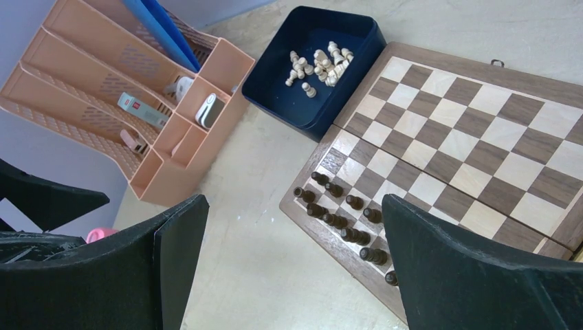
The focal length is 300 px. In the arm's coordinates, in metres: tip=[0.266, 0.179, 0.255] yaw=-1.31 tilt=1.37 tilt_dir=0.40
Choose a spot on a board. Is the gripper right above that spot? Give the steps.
Board: at (446, 123)
Going straight down, the gripper lands at: (411, 256)
Offset right in the image ≈ 0.063 m
Offset up in the image ≈ 0.143 m
Image right, in the arm's axes = (cos(yaw), sin(yaw)) = (cos(-1.31), sin(-1.31)) = (0.258, -0.966)
Image up, in the arm's axes = (-sin(yaw), cos(yaw)) = (0.966, 0.258)
Move = offset right * image right + offset up * image up = 0.063 * (0.258, -0.966) + 0.143 * (0.966, 0.258) = (0.154, -0.024) m
Target = tip + move = (0.266, 0.179) + (0.154, -0.024) = (0.420, 0.155) m
Distance to move = sqrt(0.154^2 + (-0.024)^2) = 0.156 m
Lined up (within 0.02 m)? 0.156 >= 0.02, so no
